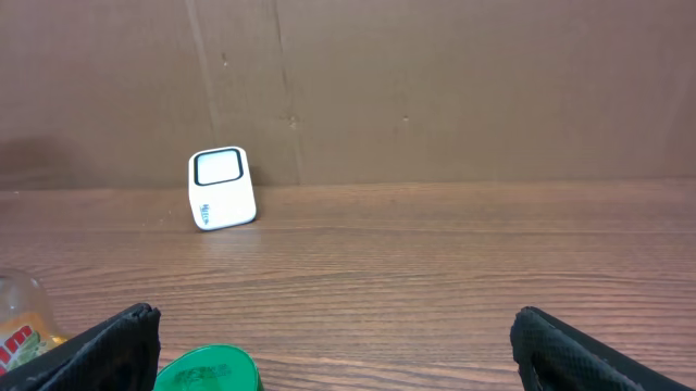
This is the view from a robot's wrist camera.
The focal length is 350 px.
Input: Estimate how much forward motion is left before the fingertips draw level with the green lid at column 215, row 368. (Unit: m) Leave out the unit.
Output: 0.073
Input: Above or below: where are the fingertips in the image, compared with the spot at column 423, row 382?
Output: Above
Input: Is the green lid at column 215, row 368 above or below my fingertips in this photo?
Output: Below
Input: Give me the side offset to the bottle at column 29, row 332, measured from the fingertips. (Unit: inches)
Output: 8.1 to the left
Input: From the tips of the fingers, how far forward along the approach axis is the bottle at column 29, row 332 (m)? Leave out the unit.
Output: 0.096
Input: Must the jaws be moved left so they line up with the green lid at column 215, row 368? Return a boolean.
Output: True
